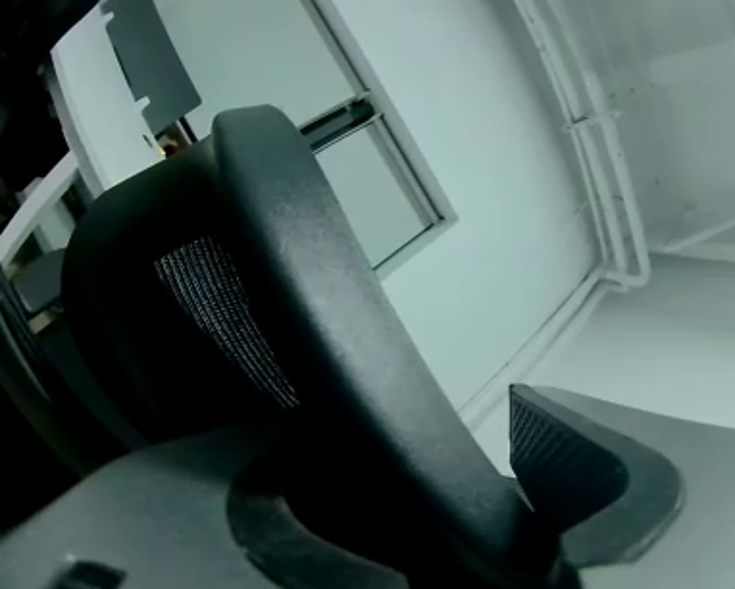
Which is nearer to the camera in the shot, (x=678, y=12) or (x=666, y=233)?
(x=678, y=12)

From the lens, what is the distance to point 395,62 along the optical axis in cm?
117.0

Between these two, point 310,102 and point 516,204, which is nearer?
point 310,102

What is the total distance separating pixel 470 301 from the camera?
5.237 feet

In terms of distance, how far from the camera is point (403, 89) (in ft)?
3.988

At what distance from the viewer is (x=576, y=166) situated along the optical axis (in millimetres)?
1583

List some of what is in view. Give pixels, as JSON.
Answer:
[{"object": "chair", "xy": [303, 310]}]

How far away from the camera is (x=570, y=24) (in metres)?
0.869

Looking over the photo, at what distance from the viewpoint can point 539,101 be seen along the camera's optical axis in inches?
54.78

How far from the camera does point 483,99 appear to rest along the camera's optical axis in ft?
4.306

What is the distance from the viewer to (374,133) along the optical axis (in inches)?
55.78

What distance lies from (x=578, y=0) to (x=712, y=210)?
189.2 centimetres

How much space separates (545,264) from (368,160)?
4.351 ft

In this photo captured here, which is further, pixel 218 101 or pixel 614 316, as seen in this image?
pixel 614 316

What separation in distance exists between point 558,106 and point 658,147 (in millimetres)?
903

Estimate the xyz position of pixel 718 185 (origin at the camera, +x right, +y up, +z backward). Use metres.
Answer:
(2.449, 0.694, -1.006)

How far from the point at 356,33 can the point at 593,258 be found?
2257 mm

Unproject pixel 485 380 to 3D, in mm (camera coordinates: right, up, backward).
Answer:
(737, -579, -1774)
